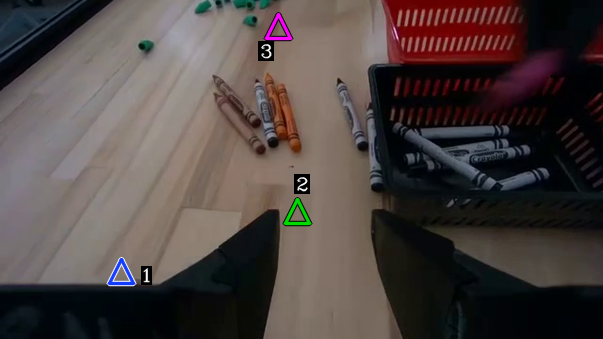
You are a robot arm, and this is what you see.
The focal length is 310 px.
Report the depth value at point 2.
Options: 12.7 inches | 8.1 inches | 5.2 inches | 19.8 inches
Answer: 8.1 inches
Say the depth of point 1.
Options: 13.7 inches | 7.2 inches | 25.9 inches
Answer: 7.2 inches
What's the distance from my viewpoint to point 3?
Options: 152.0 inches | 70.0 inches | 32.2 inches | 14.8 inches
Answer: 14.8 inches
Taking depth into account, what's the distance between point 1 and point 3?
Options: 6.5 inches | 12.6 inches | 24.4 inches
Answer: 12.6 inches
